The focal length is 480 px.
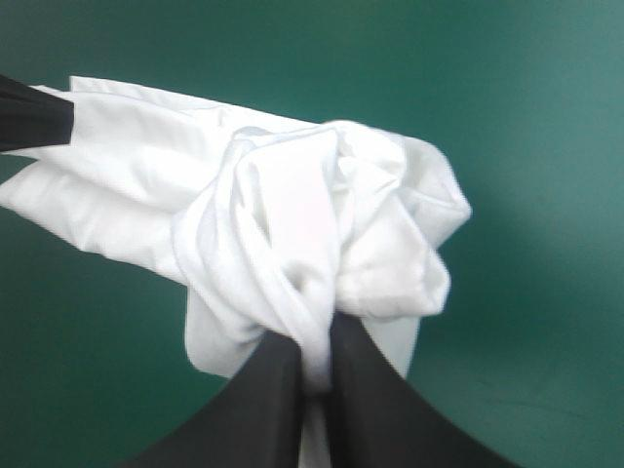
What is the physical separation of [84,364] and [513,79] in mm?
393

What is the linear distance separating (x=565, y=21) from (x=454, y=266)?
143 mm

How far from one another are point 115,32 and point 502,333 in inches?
15.81

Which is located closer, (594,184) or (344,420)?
(344,420)

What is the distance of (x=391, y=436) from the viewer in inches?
2.62

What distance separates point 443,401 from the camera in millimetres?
268

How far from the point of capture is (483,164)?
0.270 meters

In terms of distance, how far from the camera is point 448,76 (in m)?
0.285

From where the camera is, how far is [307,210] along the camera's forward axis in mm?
113

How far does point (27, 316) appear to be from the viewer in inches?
18.00

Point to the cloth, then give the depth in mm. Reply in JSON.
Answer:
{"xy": [312, 234], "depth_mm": 111}

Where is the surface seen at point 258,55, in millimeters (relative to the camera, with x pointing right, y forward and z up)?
(-38, 356, 115)

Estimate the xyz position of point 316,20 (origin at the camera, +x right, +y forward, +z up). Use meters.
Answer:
(0.004, 0.334, 0.132)

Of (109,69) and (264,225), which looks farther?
(109,69)

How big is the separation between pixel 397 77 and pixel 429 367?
0.571 ft

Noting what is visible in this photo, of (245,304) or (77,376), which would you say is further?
(77,376)

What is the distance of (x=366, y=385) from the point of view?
82 mm

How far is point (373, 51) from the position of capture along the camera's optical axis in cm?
31.1
